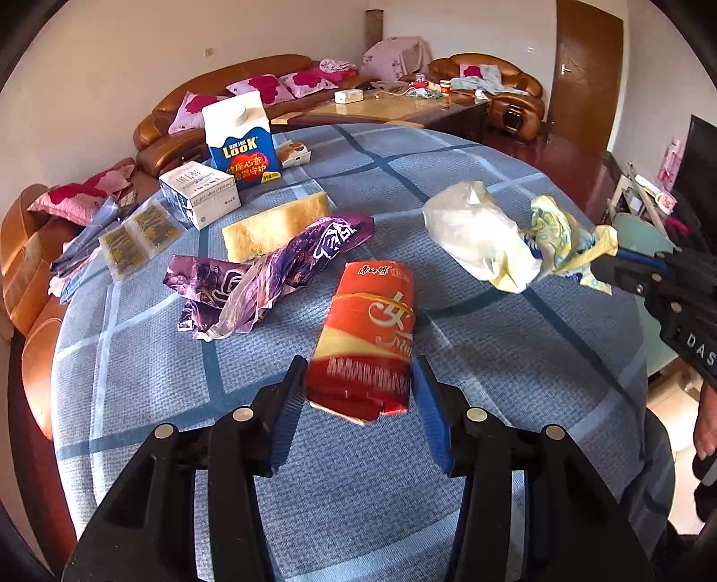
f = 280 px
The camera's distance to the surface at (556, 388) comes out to 11.5 centimetres.
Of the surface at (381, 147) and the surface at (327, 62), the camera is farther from the surface at (327, 62).
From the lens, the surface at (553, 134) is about 246.1 centimetres away.
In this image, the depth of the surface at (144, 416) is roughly 12.2 centimetres.
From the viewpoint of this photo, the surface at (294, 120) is 112.7 centimetres away.
